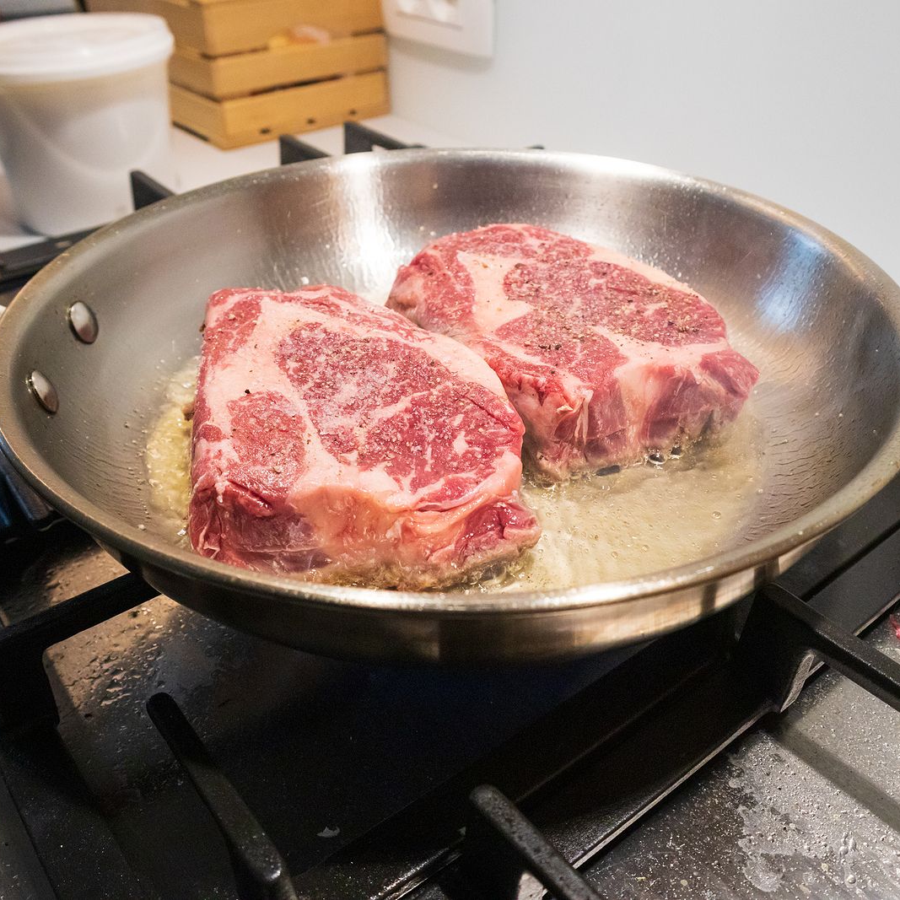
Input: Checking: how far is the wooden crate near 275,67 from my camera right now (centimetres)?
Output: I'd say 77.9 centimetres.
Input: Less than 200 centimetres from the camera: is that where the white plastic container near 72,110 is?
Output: Yes
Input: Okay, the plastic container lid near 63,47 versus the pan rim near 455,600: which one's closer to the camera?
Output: The nearer one is the pan rim.
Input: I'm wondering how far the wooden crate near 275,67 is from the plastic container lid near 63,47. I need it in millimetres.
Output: About 207 millimetres, straight-line.
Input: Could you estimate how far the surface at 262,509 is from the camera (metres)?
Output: Around 0.376 metres.
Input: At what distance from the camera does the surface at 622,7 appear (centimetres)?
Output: Looks like 65.9 centimetres.
